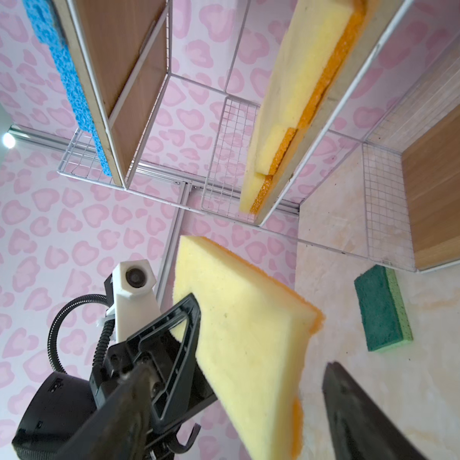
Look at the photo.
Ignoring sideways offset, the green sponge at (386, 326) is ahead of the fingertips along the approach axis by 21.0cm.
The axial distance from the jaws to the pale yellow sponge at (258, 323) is 2.4cm.
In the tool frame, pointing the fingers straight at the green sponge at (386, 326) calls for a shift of 22.2cm right and 19.4cm down.
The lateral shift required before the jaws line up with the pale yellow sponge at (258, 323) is 1.2cm right.
